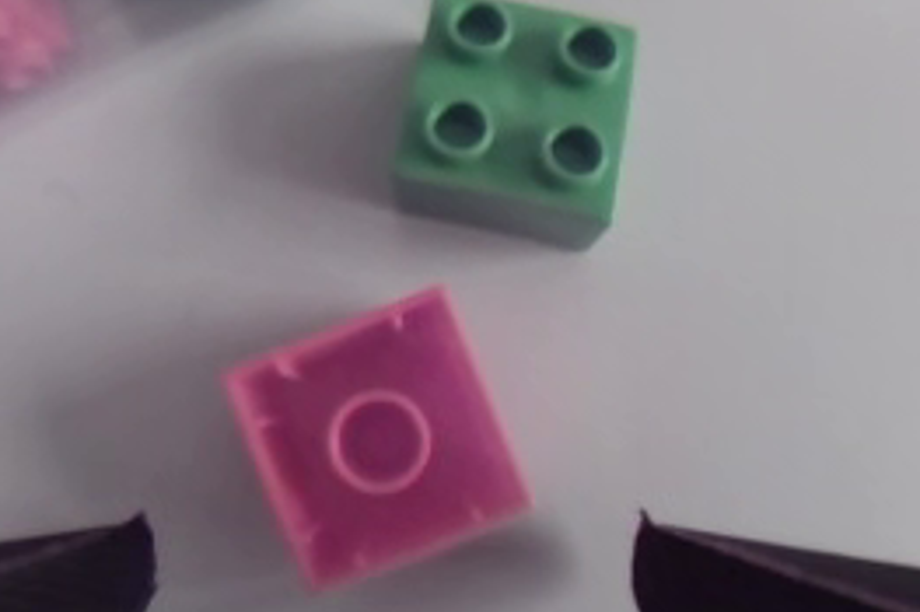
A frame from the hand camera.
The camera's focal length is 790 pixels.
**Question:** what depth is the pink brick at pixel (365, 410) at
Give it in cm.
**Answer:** 10.4

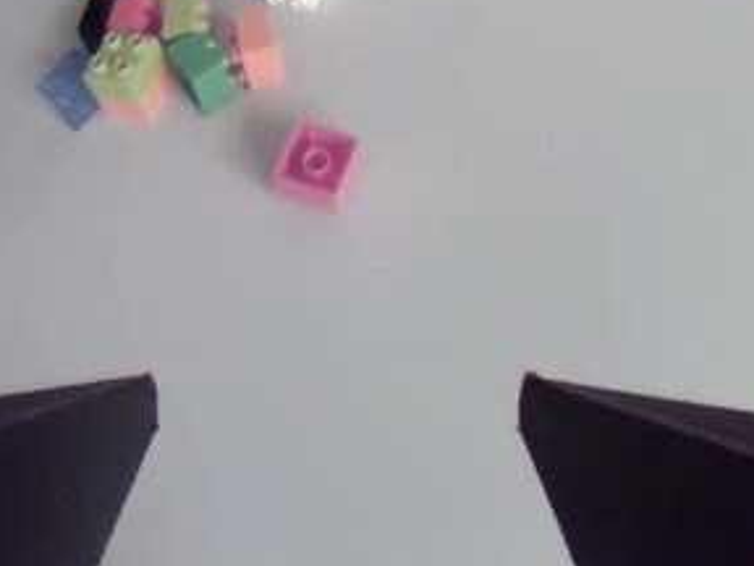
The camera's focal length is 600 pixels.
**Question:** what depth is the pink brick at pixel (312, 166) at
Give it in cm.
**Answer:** 27.7

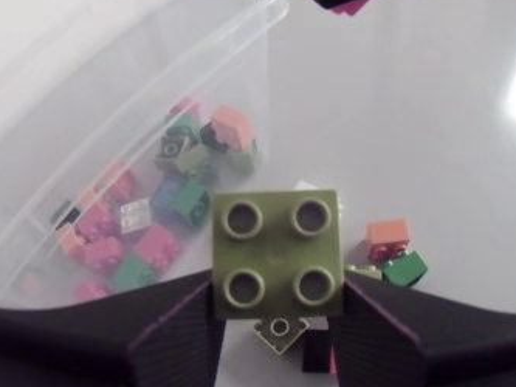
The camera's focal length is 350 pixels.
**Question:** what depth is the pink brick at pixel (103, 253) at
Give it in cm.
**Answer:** 20.6

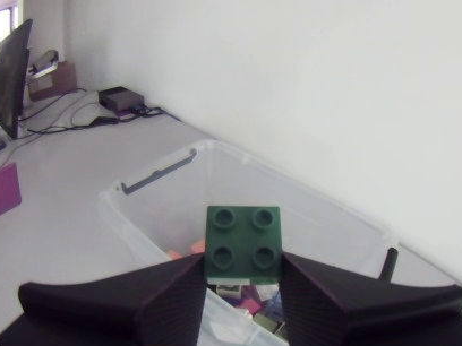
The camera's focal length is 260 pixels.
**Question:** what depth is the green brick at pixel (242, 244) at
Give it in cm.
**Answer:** 10.3

